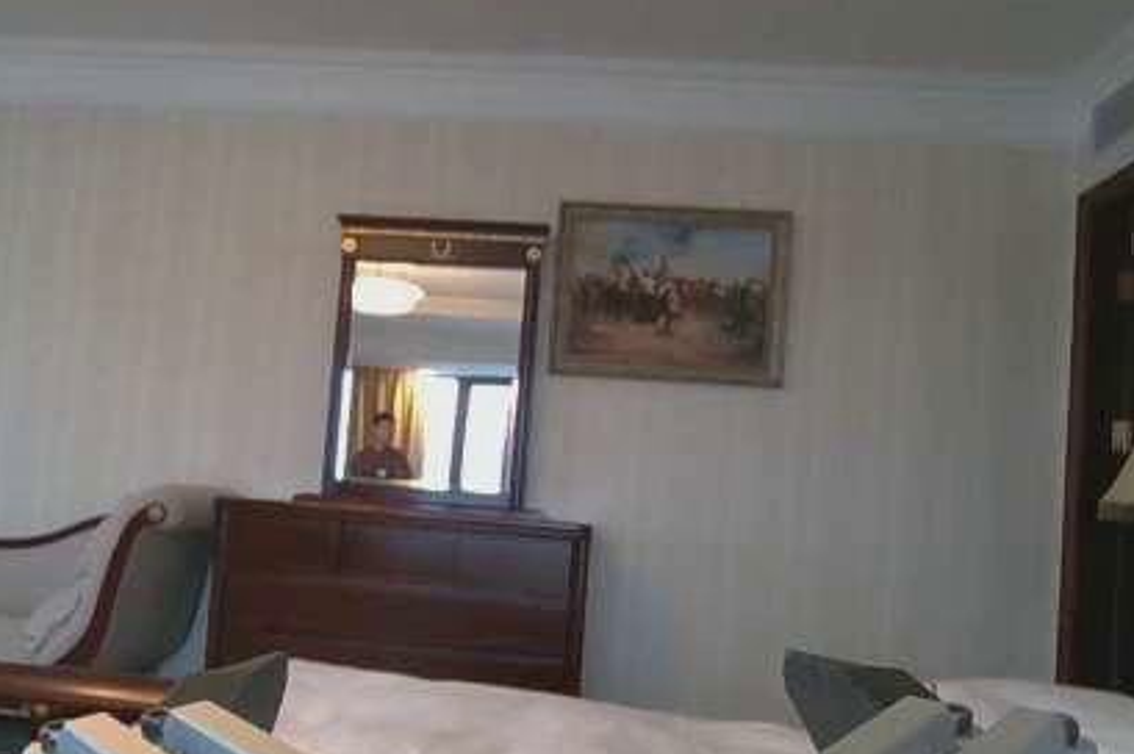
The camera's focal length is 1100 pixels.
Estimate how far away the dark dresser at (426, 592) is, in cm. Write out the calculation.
True span ≈ 108.0 cm
Edges: (215, 575), (582, 606)
Span in the image = sqrt((582 - 215)^2 + (606 - 575)^2) = 368 px
Depth = focal length * true span / span in the image = 1100 * 108.0 / 368 = 322.8 cm
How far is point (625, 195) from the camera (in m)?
3.665
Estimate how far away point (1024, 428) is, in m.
3.502
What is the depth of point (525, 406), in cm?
361.3
